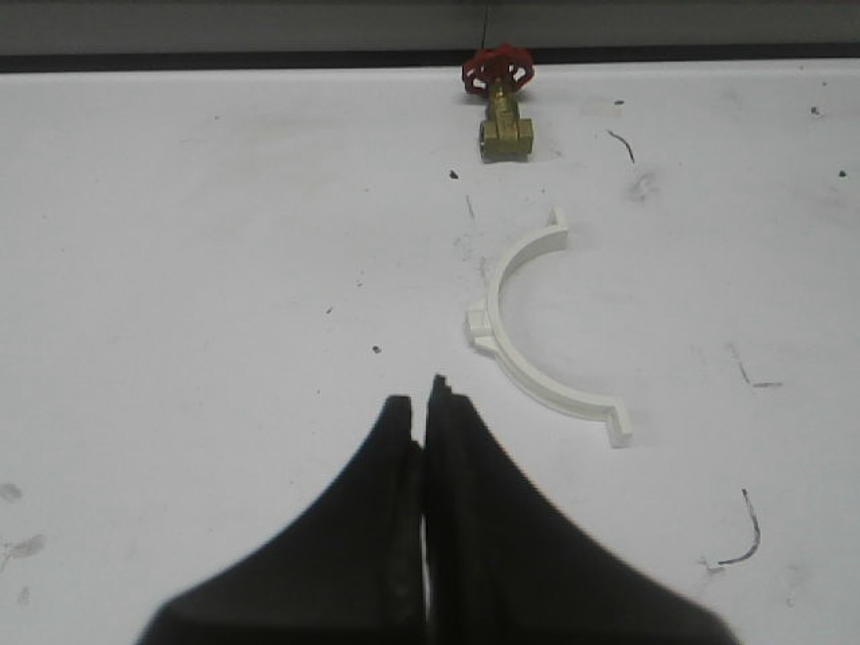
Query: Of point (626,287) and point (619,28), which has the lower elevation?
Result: It's point (626,287).
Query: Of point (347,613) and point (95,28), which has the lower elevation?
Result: It's point (95,28).
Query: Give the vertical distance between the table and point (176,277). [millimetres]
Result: Its height is 0 mm.
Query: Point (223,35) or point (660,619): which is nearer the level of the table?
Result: It's point (223,35).
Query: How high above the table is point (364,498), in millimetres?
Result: Its height is 248 mm.
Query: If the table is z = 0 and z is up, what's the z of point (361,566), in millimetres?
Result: It's 262 mm up.
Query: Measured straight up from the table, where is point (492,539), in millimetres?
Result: Its height is 258 mm.
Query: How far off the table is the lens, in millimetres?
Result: The camera is at 333 mm.
